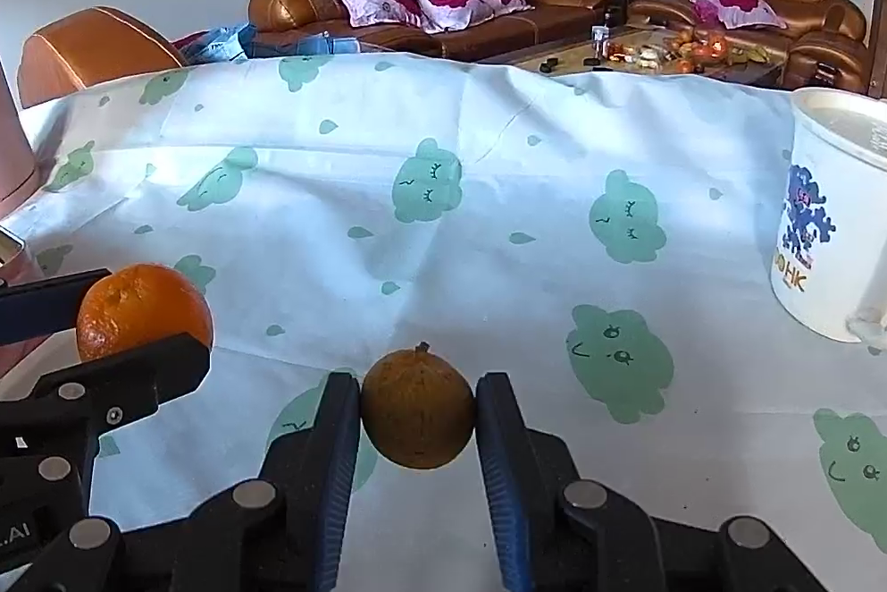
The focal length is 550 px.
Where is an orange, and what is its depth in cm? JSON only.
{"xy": [130, 308], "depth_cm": 14.8}
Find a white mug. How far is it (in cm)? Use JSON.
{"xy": [875, 178], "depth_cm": 15.6}
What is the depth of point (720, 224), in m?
0.278
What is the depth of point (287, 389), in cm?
20.9
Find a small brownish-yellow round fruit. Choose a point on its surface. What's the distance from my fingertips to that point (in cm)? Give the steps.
Where the fingertips would meet: at (417, 399), depth: about 12.9 cm
Small brownish-yellow round fruit: at (418, 408), depth: about 10.8 cm
Forward = object depth - fingertip depth = 10.8 - 12.9 = -2.1 cm
Right of the fingertips: about 0.0 cm
Down from the fingertips: about -0.4 cm
Distance = sqrt(forward^2 + right^2 + down^2) = sqrt((-2.1)^2 + 0.0^2 + (-0.4)^2) = 2.1 cm
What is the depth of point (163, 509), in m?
0.161
